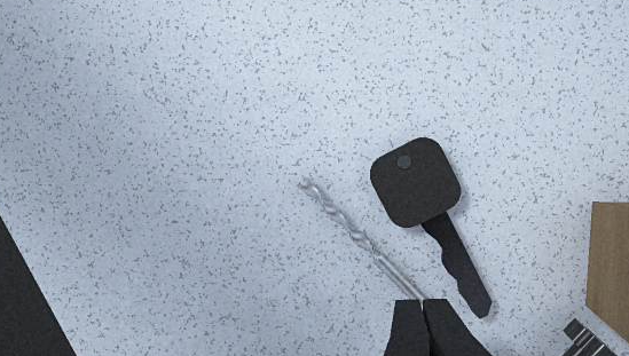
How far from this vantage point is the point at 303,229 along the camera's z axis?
14.8 cm

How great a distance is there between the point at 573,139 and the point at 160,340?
13.1 centimetres

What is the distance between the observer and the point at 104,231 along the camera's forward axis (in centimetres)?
15.4

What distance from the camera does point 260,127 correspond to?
0.146 meters

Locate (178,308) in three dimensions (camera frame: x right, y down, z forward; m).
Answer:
(-0.039, 0.038, 0.154)

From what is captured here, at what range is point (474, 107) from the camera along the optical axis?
0.138m

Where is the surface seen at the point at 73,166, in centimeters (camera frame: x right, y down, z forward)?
(-6.7, -0.3, 15.3)

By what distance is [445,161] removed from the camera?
13.8cm

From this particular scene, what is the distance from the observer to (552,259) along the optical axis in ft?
0.461

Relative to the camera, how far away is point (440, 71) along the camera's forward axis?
13.8 cm

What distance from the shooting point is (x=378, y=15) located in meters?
0.138
